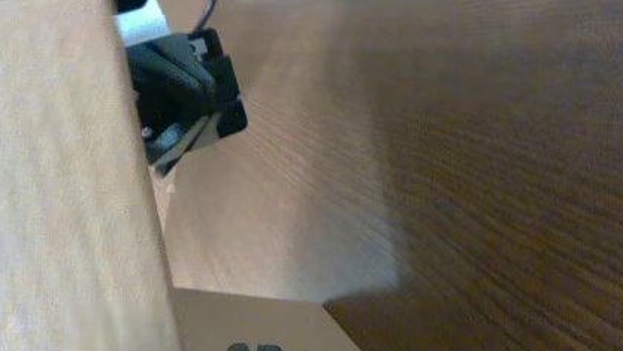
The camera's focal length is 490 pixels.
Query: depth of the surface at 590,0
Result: approx. 172 mm
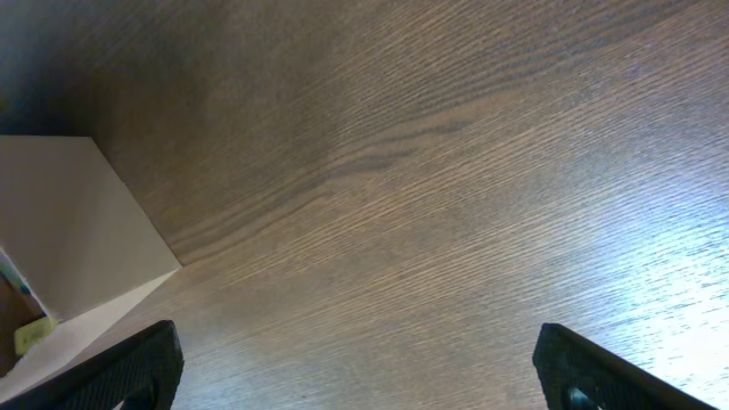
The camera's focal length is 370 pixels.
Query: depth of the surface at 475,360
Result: approx. 253 mm
